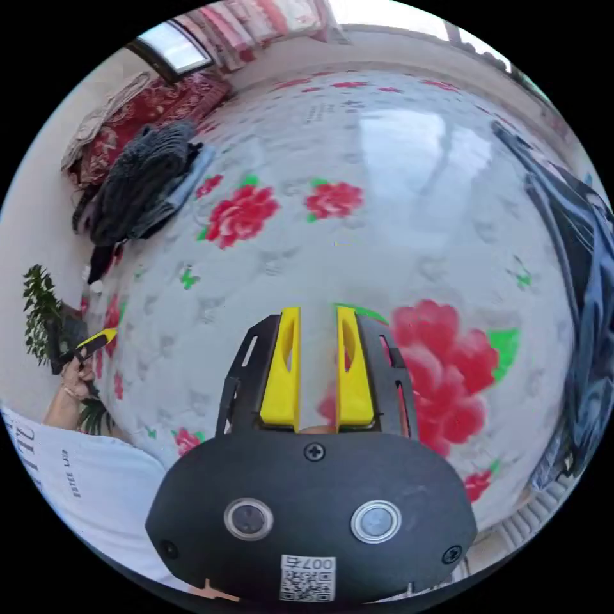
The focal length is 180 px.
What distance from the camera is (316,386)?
0.19 metres

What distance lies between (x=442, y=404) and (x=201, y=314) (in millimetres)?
348

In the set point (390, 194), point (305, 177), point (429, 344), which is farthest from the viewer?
point (305, 177)

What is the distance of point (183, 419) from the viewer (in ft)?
0.75

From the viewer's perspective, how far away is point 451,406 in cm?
14.5

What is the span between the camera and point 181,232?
0.32 m

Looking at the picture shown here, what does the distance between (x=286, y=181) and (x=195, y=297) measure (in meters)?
0.26

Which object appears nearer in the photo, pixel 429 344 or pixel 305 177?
pixel 429 344

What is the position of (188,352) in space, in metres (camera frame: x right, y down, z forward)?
(-0.191, 0.062, 0.248)

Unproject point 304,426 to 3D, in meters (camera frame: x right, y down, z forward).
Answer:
(-0.004, 0.131, 0.184)

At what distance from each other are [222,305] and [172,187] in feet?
1.28

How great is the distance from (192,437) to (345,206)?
43.4 centimetres

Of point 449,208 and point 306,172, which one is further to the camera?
point 306,172

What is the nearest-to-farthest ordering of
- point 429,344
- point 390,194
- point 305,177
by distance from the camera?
point 429,344, point 390,194, point 305,177

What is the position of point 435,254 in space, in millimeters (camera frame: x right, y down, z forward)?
(157, -73, 180)

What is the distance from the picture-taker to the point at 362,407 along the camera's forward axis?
0.06 meters

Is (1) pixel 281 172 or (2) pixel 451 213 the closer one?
(2) pixel 451 213

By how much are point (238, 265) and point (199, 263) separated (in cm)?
9.6

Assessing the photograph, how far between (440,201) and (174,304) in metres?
0.48

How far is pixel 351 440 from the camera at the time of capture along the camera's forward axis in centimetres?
4.6

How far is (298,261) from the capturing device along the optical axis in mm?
226

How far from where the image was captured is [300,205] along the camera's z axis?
0.805 ft

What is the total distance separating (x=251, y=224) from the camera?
0.26m
